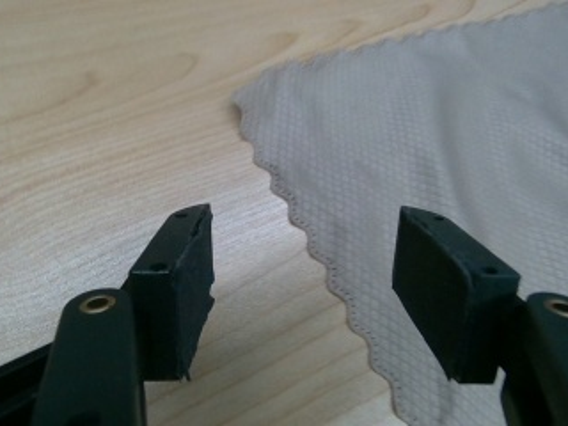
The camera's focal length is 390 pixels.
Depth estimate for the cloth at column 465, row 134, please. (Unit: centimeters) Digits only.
17.4
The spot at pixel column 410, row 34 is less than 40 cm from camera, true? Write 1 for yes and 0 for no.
1
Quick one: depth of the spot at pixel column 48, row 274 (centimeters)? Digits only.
11.5
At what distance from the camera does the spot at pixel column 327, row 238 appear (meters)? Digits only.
0.138
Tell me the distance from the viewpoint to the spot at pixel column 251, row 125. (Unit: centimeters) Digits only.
15.5
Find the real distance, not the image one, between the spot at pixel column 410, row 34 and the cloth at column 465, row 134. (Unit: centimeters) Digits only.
6.4
